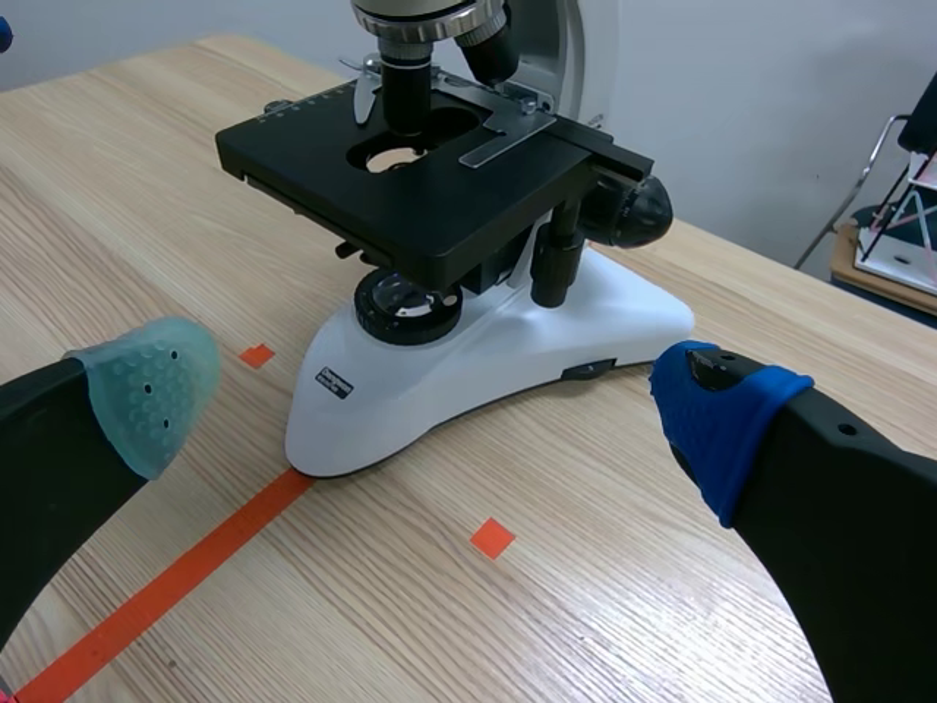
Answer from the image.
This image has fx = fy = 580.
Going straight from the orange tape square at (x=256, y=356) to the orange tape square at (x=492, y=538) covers 21 cm.
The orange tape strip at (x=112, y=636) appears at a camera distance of 28 cm.
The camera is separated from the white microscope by 26 cm.
